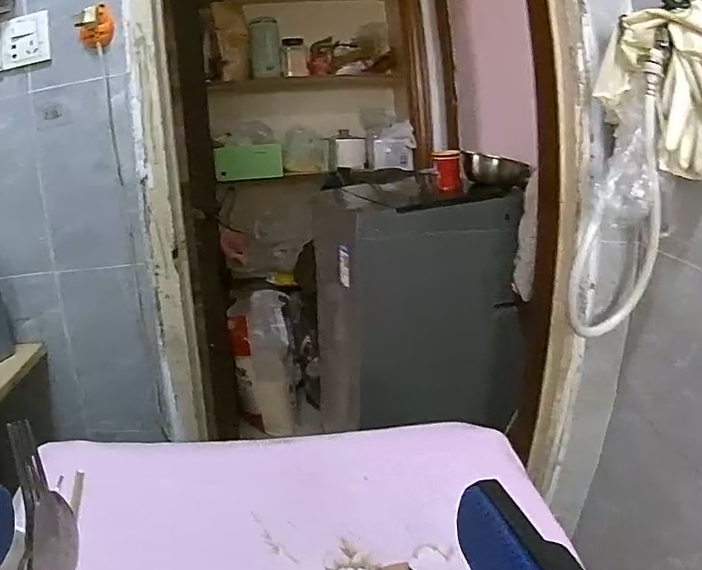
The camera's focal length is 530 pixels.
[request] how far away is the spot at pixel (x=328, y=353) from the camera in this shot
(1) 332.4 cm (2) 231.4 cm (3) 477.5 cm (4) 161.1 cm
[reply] 4
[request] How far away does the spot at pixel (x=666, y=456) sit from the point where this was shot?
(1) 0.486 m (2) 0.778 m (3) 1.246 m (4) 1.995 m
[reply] 2
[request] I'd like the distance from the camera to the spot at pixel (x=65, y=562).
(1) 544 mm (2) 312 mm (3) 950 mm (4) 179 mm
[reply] 4
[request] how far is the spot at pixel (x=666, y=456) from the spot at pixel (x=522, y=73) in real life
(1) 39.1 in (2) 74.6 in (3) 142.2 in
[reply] 1
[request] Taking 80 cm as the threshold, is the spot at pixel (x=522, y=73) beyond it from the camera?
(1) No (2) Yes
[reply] 2
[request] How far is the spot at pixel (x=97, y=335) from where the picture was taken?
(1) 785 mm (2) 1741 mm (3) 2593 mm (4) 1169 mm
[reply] 1
